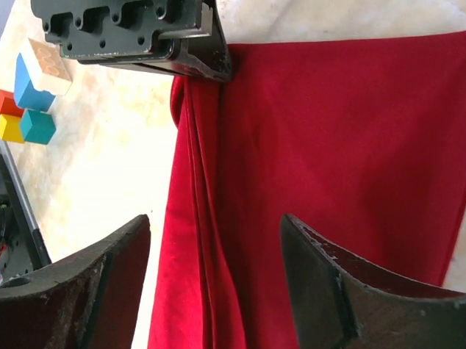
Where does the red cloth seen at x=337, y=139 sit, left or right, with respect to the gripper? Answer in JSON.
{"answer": "right"}
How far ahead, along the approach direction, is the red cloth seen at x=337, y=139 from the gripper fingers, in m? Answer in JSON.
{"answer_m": 0.041}
